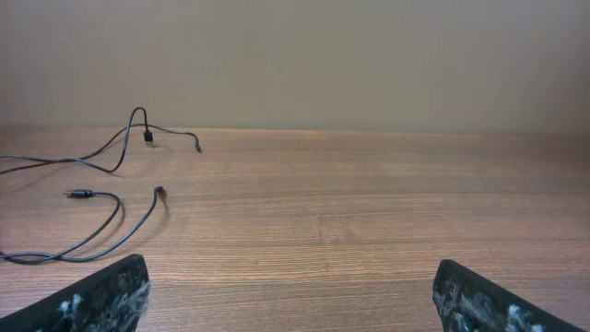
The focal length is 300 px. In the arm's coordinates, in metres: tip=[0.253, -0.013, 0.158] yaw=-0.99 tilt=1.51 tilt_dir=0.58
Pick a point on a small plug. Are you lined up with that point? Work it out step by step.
Small plug: pixel (78, 193)
Spot straight below the gripper: below the picture
Gap right in the picture ≈ -0.282 m
Gap up in the picture ≈ 0.258 m
Picture right, in the arm's axes = (cos(yaw), sin(yaw)) = (cos(-0.99), sin(-0.99)) = (0.549, -0.836)
Picture up, in the arm's axes = (-sin(yaw), cos(yaw)) = (0.836, 0.549)
Move = gap right × picture right + gap up × picture up = -0.282 × (0.549, -0.836) + 0.258 × (0.836, 0.549) = (0.061, 0.377) m
Target = tip + move = (0.253, -0.013) + (0.061, 0.377) = (0.314, 0.364) m
Length of the move = √(0.061² + 0.377²) = 0.382 m
Lined up (within 0.02 m)? 0.382 ≥ 0.02, so no
